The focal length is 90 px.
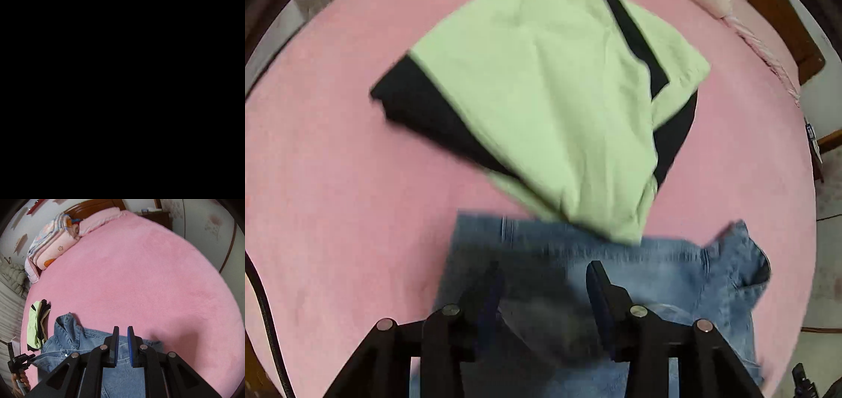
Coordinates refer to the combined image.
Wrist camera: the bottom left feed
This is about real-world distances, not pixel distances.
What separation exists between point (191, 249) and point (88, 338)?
1.711 feet

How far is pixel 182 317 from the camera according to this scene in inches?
7.71

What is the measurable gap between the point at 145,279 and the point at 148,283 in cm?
1.9

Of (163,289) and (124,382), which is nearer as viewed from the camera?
(124,382)

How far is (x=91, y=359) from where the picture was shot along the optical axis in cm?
5.8

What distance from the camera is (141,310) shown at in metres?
0.244

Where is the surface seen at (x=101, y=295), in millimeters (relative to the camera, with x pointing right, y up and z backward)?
(-74, 29, -315)

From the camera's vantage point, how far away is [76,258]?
557mm

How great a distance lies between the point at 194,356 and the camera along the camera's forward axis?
0.143m

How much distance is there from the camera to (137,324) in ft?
0.761

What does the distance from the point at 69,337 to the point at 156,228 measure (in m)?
0.715

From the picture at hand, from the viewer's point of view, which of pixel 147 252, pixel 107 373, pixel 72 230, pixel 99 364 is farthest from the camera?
pixel 72 230

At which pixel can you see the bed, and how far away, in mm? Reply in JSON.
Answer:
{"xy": [138, 275], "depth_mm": 297}

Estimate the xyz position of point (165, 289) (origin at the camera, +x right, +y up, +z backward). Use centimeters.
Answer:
(12.1, 4.1, -24.3)

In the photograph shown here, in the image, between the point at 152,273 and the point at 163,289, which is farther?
the point at 152,273

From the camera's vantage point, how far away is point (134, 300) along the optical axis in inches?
10.39

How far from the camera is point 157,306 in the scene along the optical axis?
0.233m

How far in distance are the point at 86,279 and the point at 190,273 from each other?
413 millimetres
